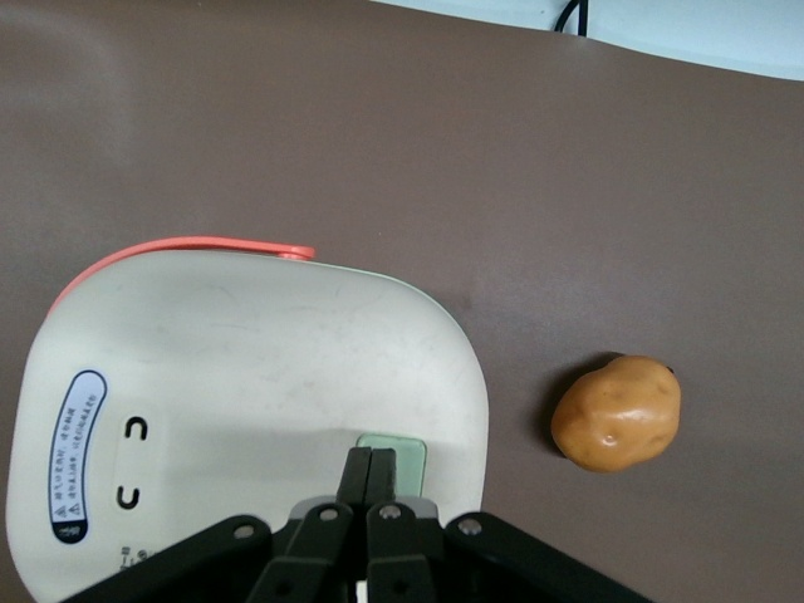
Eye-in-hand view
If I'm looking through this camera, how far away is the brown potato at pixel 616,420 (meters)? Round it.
Roughly 0.31 m
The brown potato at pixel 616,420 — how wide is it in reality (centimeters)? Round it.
Roughly 9 cm
